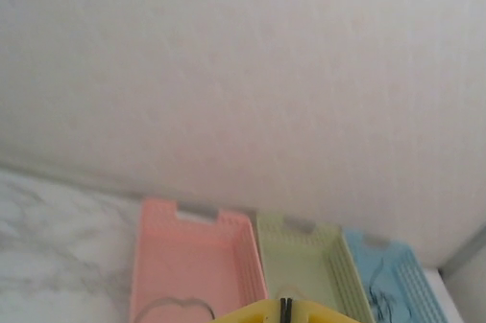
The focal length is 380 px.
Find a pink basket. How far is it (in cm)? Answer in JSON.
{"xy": [198, 269], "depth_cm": 70.2}
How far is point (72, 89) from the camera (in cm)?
62.3
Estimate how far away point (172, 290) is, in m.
0.646
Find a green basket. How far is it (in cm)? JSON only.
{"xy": [306, 259], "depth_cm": 85.4}
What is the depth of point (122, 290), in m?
0.608
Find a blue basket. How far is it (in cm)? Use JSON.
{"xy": [409, 314], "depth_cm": 87.2}
